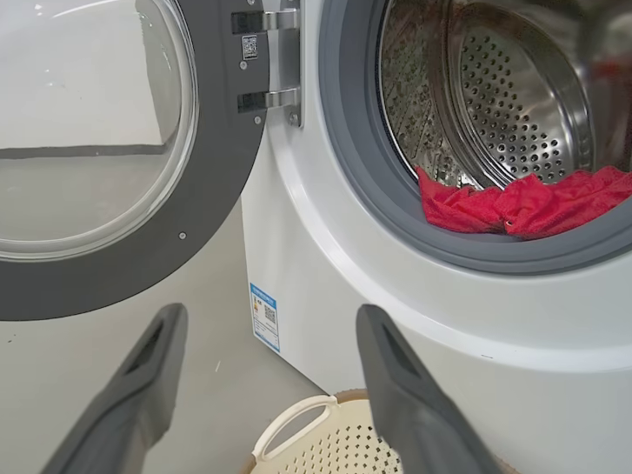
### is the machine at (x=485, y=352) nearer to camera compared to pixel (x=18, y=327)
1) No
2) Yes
2

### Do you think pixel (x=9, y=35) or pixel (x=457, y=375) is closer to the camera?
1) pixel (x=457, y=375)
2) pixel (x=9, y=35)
2

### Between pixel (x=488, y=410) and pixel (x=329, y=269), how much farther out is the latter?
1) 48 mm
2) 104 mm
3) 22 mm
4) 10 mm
2

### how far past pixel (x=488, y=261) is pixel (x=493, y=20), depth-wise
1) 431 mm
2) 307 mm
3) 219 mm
2

